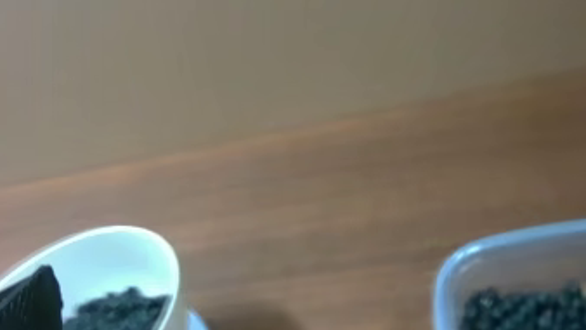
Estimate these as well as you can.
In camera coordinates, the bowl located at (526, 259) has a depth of 14.6 in.
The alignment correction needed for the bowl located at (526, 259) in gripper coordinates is 4.9 in right and 7.0 in down.
